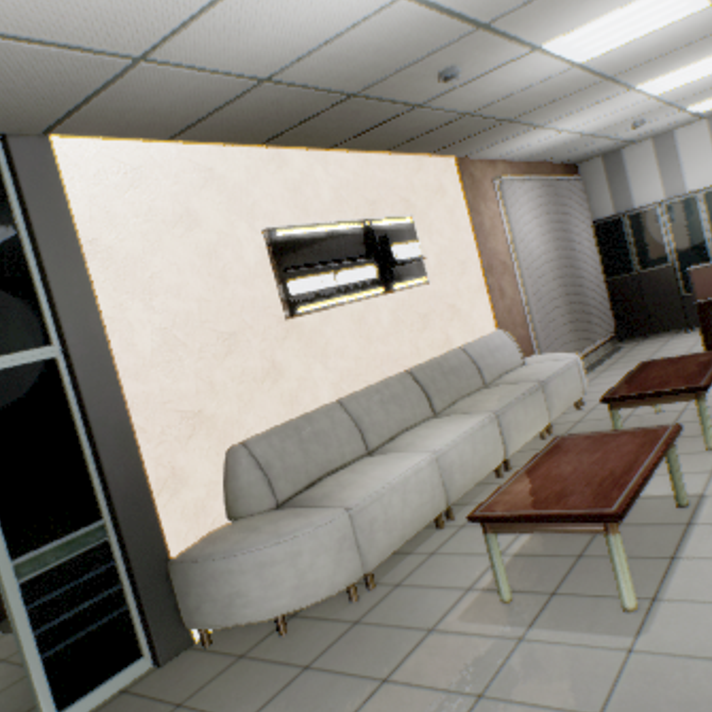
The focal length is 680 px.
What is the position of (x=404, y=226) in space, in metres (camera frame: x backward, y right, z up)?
(-7.35, 0.46, 1.35)

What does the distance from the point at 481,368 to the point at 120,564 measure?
4.80m

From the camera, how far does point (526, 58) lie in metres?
5.47

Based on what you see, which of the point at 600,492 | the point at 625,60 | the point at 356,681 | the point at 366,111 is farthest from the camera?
the point at 625,60

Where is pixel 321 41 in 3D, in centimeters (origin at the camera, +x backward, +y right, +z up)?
(-390, -22, 176)

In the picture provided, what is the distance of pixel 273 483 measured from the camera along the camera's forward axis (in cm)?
466

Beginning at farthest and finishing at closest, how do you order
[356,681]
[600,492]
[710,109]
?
[710,109]
[600,492]
[356,681]

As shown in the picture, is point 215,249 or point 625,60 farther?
point 625,60

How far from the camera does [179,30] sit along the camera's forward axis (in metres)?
3.25

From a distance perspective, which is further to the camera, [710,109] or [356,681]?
[710,109]

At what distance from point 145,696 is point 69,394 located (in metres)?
1.78

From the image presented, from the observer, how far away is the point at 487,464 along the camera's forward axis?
6.00 metres

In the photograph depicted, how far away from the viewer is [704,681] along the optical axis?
2869 millimetres

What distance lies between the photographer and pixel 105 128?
13.6ft

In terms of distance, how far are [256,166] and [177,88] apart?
1716 mm

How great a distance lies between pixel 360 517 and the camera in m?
4.38

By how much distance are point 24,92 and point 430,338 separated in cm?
497

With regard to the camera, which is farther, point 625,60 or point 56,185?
point 625,60

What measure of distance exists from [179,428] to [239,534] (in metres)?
0.83

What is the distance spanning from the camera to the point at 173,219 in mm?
4732

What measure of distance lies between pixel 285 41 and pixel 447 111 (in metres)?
2.95

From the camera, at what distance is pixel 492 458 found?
608cm

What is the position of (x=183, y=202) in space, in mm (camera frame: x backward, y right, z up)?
(-4848, -1269, 1102)
